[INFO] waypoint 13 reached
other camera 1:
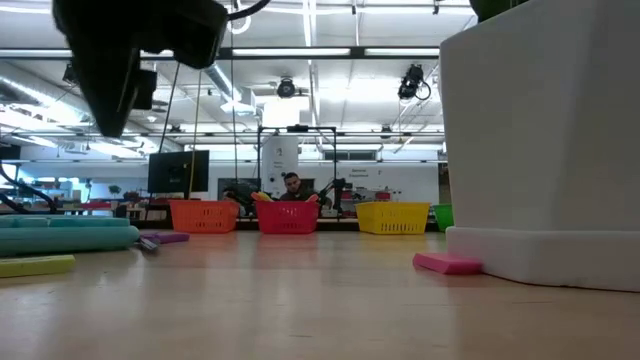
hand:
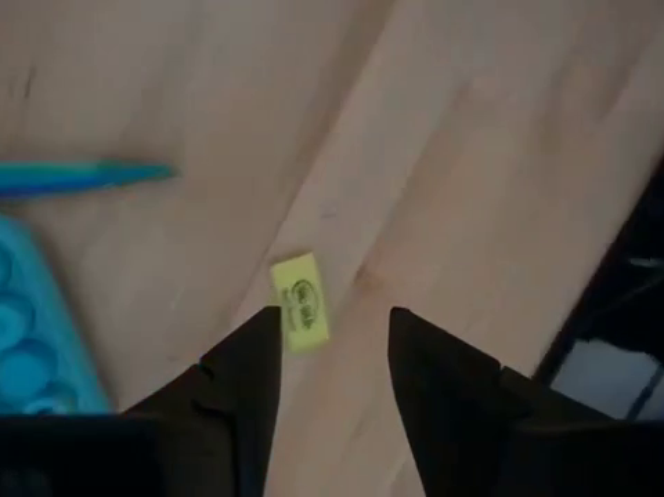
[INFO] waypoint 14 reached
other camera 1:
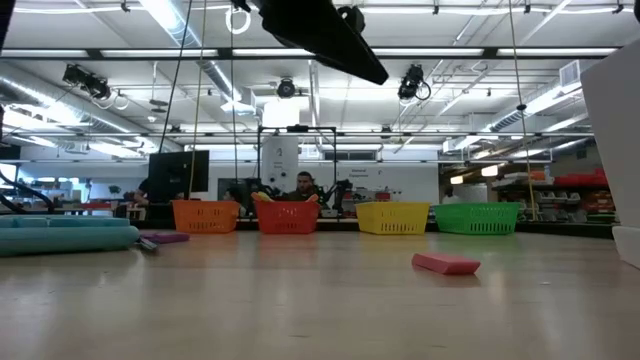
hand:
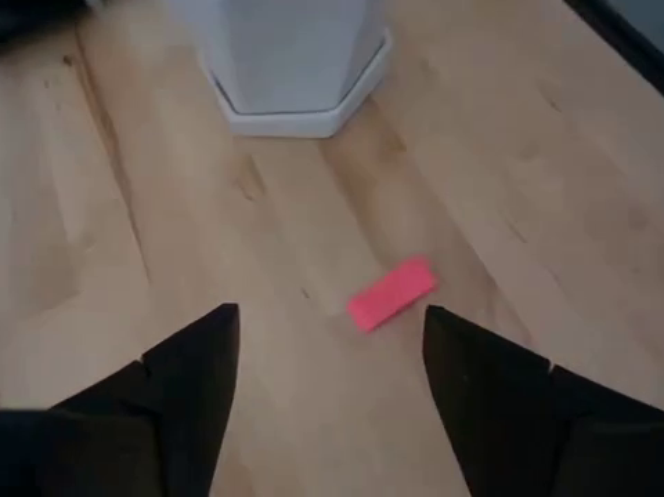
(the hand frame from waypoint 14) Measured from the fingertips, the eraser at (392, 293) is 15.2 cm away.
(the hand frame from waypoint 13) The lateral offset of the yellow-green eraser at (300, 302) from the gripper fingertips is 1.0 cm to the left.
